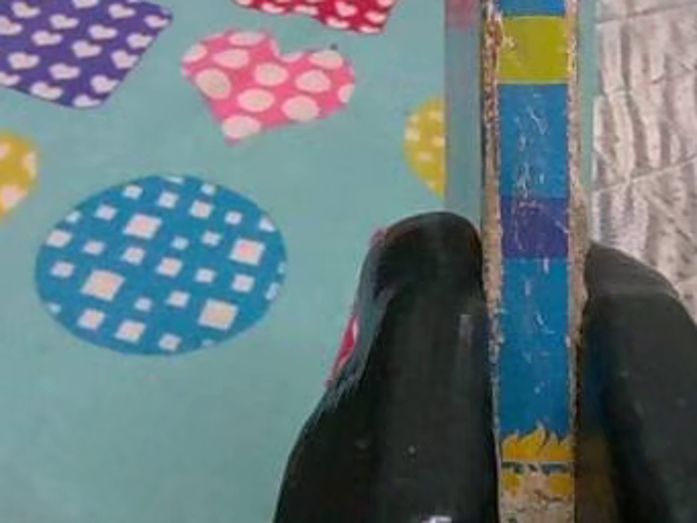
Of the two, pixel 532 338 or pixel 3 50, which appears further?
pixel 3 50

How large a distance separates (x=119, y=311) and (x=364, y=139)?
21.5 cm

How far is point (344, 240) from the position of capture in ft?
1.72

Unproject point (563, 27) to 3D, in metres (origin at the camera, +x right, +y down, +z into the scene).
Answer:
(0.021, -0.023, 0.077)

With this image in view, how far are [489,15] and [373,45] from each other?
60.7 cm

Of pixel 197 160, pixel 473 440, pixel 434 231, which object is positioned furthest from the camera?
pixel 197 160

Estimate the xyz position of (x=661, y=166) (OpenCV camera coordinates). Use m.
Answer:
(0.249, -0.076, 0.631)

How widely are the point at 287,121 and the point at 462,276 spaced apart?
52.5 centimetres

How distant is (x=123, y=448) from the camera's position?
1.349 ft

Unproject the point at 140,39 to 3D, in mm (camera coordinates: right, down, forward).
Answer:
(-151, -163, 620)

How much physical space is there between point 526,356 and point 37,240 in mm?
457

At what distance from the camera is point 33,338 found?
0.45m

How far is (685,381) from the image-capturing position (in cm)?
6.4

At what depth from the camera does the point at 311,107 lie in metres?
0.60

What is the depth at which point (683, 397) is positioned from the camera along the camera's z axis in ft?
0.20

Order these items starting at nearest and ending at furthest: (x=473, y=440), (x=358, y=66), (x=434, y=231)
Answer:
(x=473, y=440) < (x=434, y=231) < (x=358, y=66)

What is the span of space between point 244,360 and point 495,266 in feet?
1.28

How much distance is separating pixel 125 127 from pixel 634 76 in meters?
0.44

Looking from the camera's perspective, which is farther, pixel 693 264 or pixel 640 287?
pixel 693 264

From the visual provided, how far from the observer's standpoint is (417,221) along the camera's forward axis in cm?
9.3

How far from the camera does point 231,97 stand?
597 mm

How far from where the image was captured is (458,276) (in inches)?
3.06

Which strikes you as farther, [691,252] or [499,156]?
[691,252]
